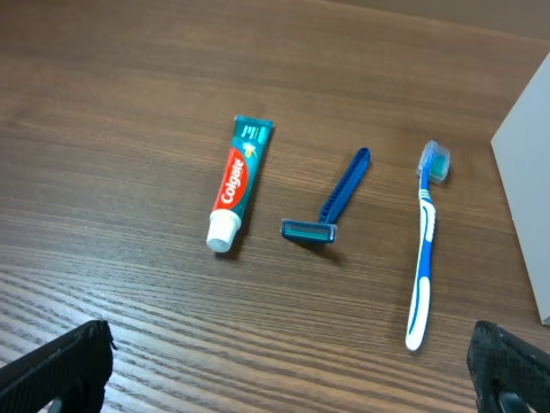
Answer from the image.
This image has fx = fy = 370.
* **closer to camera (the spot at pixel <377, 155> vs the spot at pixel <165, 217>):** the spot at pixel <165, 217>
* **the spot at pixel <512, 217> depth:** 28 centimetres
* **closer to viewer the spot at pixel <181, 356> vs the spot at pixel <311, 168>:** the spot at pixel <181, 356>
* **sensor-to-spot at pixel <133, 176> distance:** 30 centimetres
* **3D dist the spot at pixel <299, 61> to the spot at pixel <377, 155>:** 17 centimetres
* **the spot at pixel <299, 61> depth:** 42 centimetres
* **3D distance between the spot at pixel <133, 176> and the spot at pixel <311, 168>:** 14 centimetres
